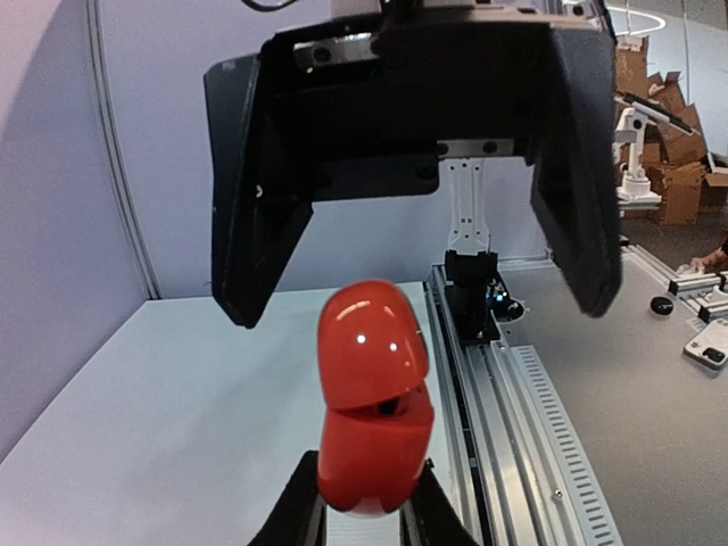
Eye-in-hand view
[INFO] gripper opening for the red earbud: 20 millimeters
